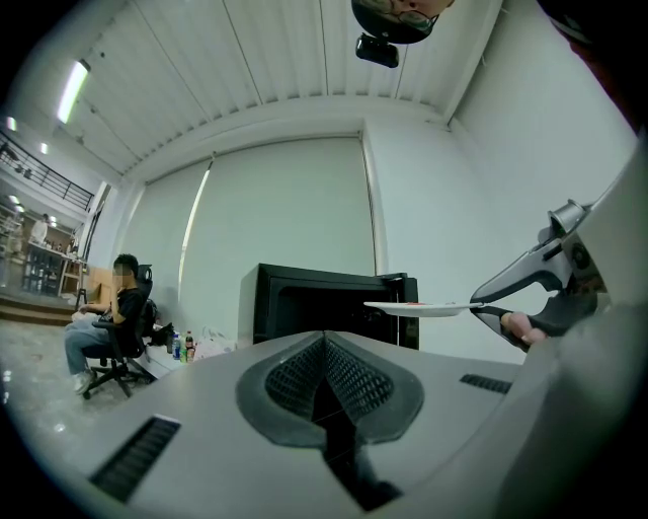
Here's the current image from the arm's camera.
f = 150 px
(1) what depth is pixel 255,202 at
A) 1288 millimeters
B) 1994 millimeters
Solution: A)
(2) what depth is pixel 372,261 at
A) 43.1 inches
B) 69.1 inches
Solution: A)
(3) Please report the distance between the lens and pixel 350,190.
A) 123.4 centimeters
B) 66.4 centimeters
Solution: A)
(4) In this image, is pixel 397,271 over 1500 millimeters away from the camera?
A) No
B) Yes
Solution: A)
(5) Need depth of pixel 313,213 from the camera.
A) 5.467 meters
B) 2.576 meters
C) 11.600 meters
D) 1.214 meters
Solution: D)
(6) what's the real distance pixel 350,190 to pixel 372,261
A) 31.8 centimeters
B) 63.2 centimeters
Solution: B)
